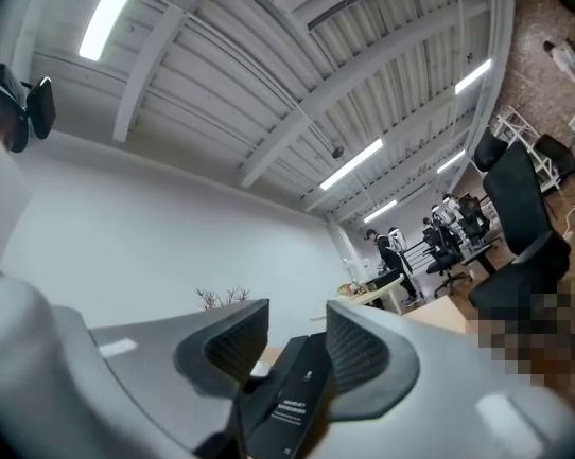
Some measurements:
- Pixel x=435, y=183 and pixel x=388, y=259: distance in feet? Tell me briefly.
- Roughly 14.2 ft.
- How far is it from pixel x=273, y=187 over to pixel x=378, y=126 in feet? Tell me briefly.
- Roughly 7.5 ft in a straight line.
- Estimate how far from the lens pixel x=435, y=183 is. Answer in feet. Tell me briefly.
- Estimated at 13.8 ft.
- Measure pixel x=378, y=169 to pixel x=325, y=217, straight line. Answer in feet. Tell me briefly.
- The distance is about 6.4 ft.
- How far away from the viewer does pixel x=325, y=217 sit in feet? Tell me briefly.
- Somewhere near 14.7 ft.
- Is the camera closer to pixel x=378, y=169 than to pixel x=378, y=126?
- No.
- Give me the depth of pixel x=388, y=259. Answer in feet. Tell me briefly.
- It's roughly 8.4 ft from the lens.
